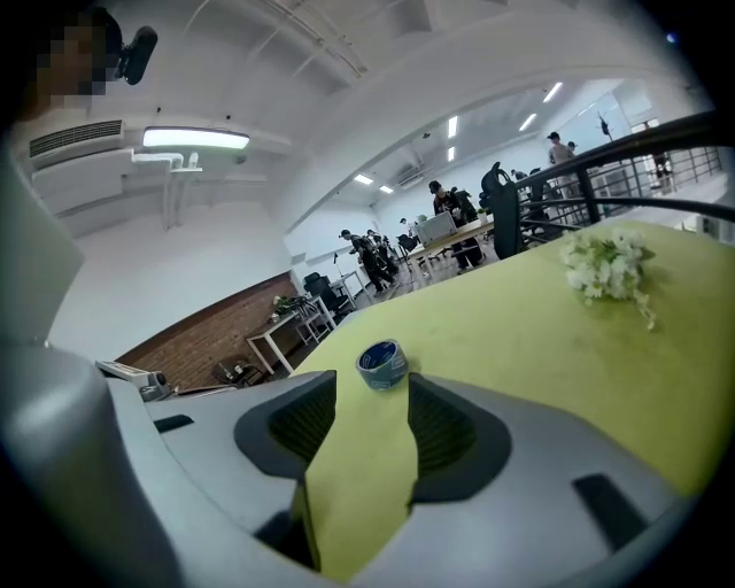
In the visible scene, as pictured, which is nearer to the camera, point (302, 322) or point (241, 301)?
point (241, 301)

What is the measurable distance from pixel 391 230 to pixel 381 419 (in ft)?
20.617

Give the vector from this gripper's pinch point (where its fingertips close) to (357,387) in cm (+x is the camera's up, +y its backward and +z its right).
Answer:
(-13.6, -20.2, -1.3)

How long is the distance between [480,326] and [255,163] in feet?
12.322

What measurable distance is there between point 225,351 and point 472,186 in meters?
7.182

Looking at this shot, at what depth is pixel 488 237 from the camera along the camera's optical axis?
151.20 inches

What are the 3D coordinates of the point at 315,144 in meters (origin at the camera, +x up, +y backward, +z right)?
(2.306, -2.204, -0.834)

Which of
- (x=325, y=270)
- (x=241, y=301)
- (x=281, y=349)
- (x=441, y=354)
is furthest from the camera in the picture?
(x=325, y=270)

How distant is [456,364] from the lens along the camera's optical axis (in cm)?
24.6

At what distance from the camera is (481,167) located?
411.1 cm

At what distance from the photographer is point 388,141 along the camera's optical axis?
184.7 centimetres

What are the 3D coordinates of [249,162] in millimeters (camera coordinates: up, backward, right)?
(2166, -2209, -2009)

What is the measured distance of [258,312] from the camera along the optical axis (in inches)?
103.97

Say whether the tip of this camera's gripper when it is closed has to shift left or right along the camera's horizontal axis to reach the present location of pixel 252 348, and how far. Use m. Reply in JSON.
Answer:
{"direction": "left", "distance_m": 1.819}

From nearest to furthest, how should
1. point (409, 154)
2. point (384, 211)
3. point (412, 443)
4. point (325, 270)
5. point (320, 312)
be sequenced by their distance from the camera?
point (412, 443), point (320, 312), point (325, 270), point (409, 154), point (384, 211)

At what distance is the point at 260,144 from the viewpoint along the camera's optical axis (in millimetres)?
1843

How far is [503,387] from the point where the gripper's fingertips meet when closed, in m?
0.197

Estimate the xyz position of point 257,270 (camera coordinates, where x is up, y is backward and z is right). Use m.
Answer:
(0.333, -2.696, -1.904)

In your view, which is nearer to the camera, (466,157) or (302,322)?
(302,322)

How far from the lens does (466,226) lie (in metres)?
1.765

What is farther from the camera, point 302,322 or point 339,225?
point 339,225

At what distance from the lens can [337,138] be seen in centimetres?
205.8

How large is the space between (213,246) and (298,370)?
2.900m

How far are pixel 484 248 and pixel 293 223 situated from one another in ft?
12.796

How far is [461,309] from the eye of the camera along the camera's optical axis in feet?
1.263

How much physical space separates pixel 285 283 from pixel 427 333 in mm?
3398

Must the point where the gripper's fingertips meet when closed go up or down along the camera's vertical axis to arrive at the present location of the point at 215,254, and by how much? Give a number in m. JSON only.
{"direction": "up", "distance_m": 0.601}
